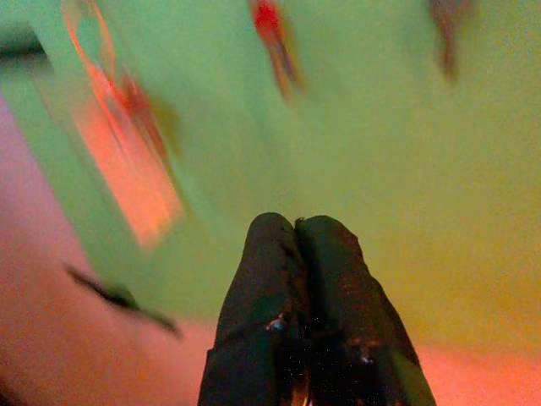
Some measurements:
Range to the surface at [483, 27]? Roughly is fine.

0.15 metres

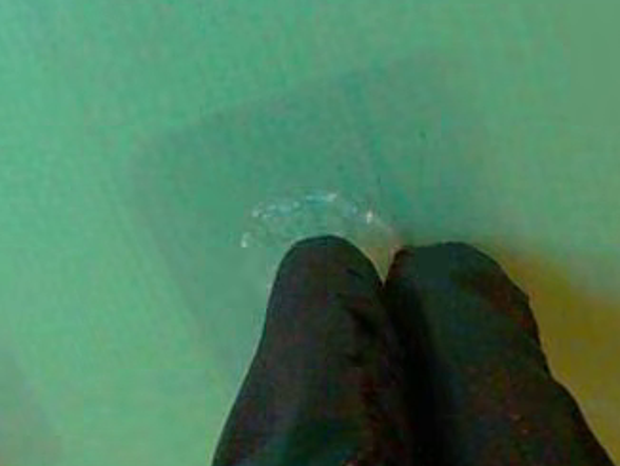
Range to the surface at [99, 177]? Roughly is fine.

0.12 metres

